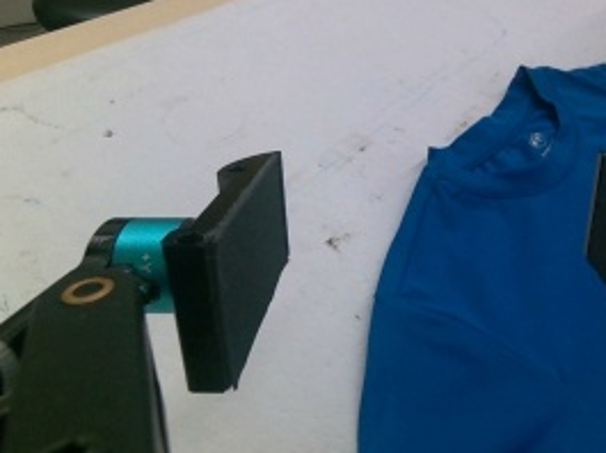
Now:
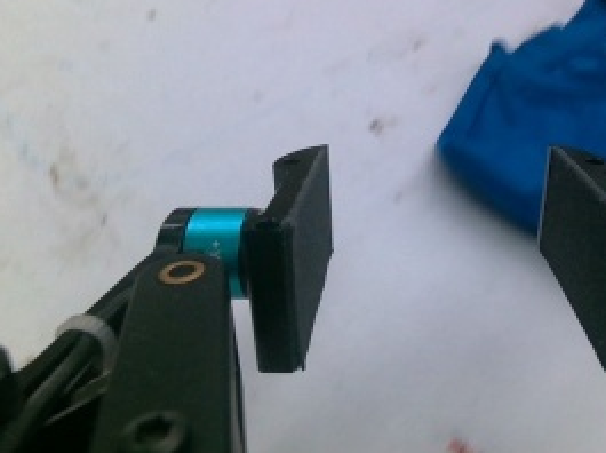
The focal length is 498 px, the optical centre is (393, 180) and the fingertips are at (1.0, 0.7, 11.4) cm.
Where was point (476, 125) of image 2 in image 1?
[420, 233]
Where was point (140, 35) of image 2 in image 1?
[100, 159]
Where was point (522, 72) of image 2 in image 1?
[457, 171]
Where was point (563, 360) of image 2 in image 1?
out of view
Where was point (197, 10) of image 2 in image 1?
[153, 124]
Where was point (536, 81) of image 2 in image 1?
[469, 180]
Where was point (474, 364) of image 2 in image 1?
out of view
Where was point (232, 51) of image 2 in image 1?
[191, 170]
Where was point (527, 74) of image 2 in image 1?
[461, 173]
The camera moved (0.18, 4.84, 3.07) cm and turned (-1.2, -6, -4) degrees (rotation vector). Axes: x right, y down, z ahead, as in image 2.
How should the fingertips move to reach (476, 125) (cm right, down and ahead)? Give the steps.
In image 1: (420, 233)
Lens distortion: small
Corrected for the turn = (420, 233) rotated by (1.2, 6, 4) degrees = (469, 227)
Parallax in y = 227 - 125 = 102 px
Pixels from centre = 227 - 180 = 47 px
Depth = (focal length × move down - pixels from centre × move ahead) / parallax = (498 × 4.84 - 47 × 3.07) / 102 = (2410.32 - 144.29) / 102 = 2266.03 / 102 = 22.2 cm
Right of the camera = (x - centre x) × depth / focal length = (476 - 393) × 22.2 / 498 = 3.7 cm
Down from the camera = (y - centre y) × depth / focal length = (125 - 180) × 22.2 / 498 = -2.5 cm
Offset = (right, down, depth) - fingertips = (3.7, -2.5, 22.2) - (1.0, 0.7, 11.4) = (2.7, -3.2, 10.8) cm
Is that point where the fingertips would close? no
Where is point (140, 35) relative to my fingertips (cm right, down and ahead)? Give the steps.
In image 1: (100, 159)
Lens distortion: small
Corrected for the turn = (100, 159) rotated by (1.2, 6, 4) degrees = (168, 132)
Parallax in y = 132 - 35 = 97 px
Pixels from centre = 132 - 180 = -48 px
Depth = (focal length × move down - pixels from centre × move ahead) / parallax = (498 × 4.84 - (-48) × 3.07) / 97 = (2410.32 - (-147.36)) / 97 = 2557.68 / 97 = 26.4 cm
Right of the camera = (x - centre x) × depth / focal length = (140 - 393) × 26.4 / 498 = -13.4 cm
Down from the camera = (y - centre y) × depth / focal length = (35 - 180) × 26.4 / 498 = -7.7 cm
Offset = (right, down, depth) - fingertips = (-13.4, -7.7, 26.4) - (1.0, 0.7, 11.4) = (-14.4, -8.4, 15.0) cm
Is that point where the fingertips would close? no
